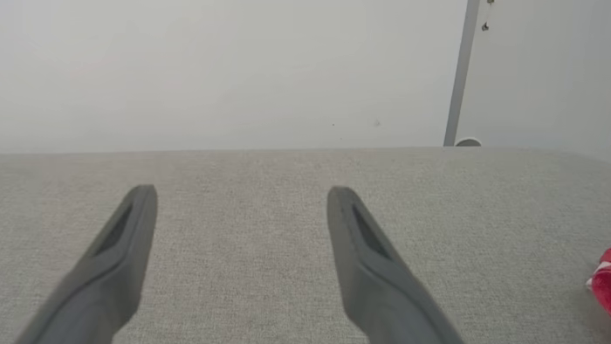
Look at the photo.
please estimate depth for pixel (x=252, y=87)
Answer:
610 mm, roughly.
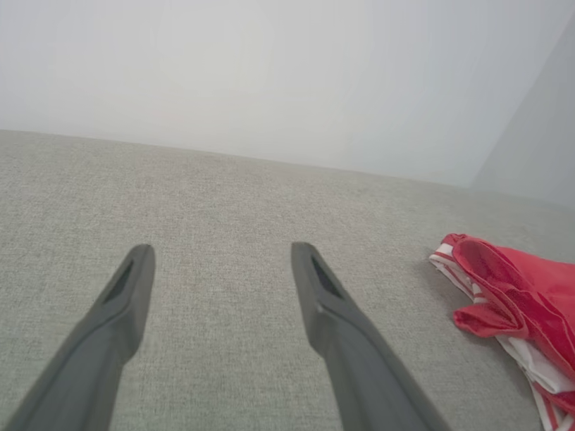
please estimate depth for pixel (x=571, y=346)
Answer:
242 mm, roughly.
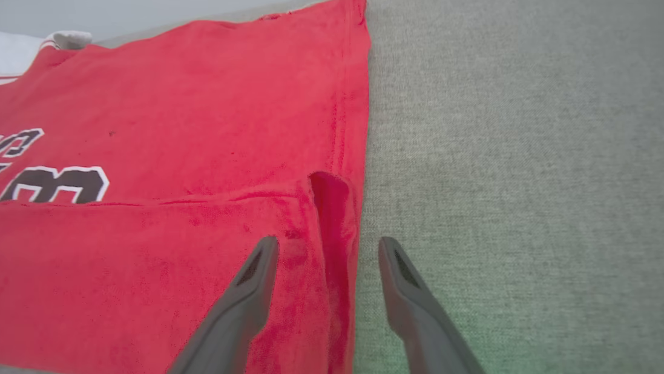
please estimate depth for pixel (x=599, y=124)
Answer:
146 mm, roughly.
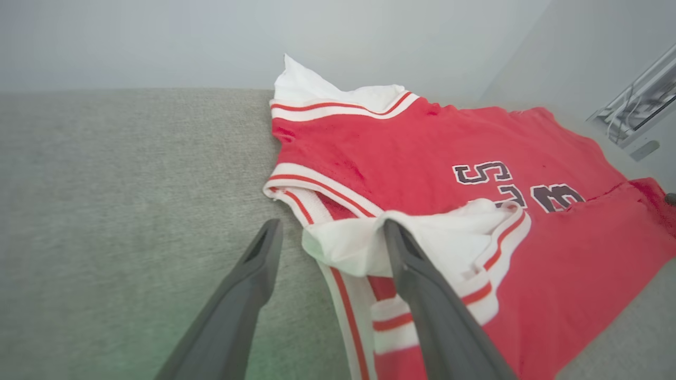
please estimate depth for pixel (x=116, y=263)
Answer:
131 mm, roughly.
